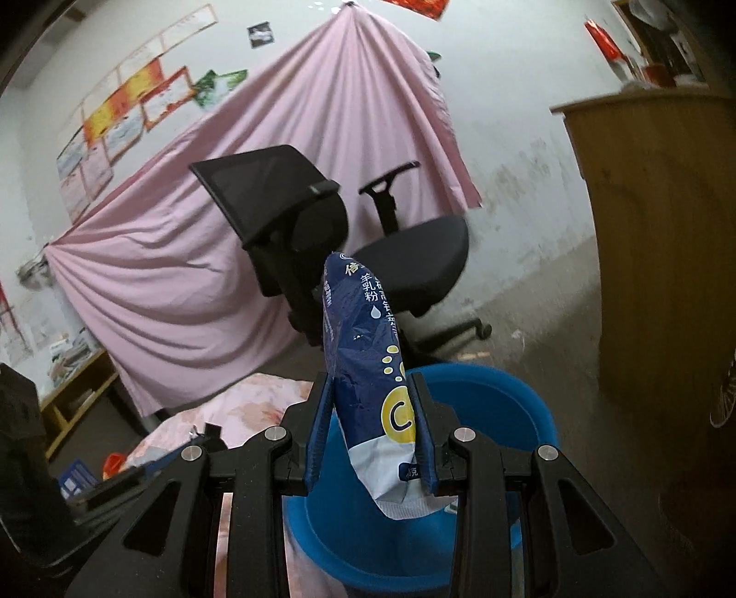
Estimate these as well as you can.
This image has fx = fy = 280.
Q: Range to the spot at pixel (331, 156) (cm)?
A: ~94.2 cm
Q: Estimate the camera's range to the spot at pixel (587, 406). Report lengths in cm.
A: ~57.8 cm
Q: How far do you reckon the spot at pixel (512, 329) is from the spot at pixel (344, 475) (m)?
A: ~0.938 m
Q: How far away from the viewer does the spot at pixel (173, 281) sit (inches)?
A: ~37.3 in
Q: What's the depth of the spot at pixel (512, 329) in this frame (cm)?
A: ~100.9 cm
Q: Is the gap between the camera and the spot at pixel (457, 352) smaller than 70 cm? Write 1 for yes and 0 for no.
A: 0
